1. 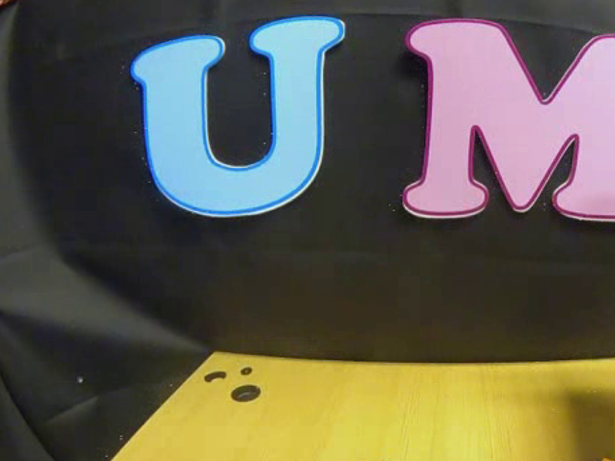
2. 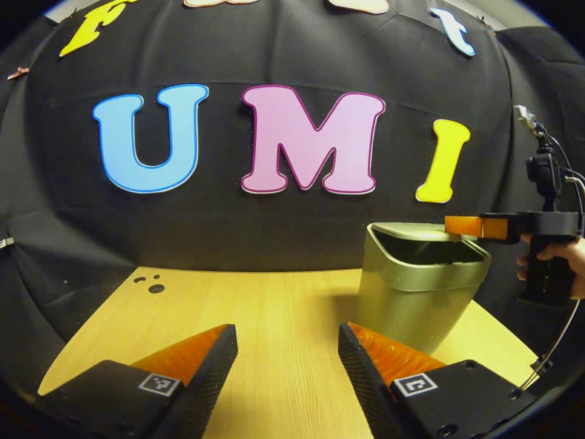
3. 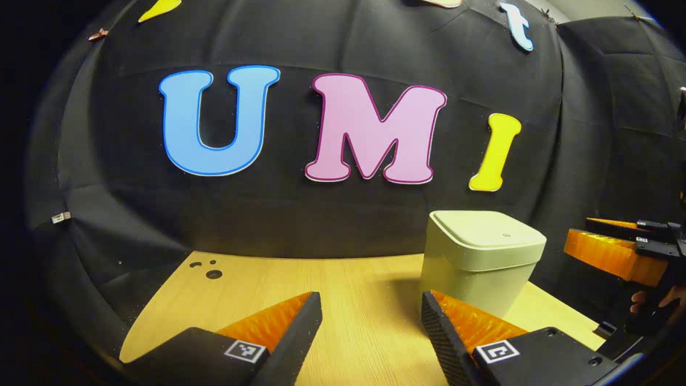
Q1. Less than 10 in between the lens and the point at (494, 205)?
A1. nope

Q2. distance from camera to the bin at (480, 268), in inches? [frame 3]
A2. 12.1

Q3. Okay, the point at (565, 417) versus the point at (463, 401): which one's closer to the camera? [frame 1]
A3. point at (565, 417)

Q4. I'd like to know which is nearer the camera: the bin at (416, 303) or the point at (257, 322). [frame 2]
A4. bin at (416, 303)

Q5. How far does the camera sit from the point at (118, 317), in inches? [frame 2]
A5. 18.2

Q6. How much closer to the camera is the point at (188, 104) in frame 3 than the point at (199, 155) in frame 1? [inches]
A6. 6.6

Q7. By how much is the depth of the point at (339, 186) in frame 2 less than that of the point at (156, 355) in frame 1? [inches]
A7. 8.8

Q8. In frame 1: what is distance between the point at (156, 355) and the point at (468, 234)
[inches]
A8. 26.3

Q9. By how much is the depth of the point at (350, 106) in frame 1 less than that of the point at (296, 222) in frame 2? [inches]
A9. 4.3

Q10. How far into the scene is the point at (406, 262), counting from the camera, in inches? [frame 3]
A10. 28.8

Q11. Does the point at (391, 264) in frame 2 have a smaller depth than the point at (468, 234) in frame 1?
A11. yep

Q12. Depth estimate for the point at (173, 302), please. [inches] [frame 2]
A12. 22.5

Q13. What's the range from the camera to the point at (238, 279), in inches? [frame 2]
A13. 28.2

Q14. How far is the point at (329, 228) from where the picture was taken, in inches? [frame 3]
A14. 26.9

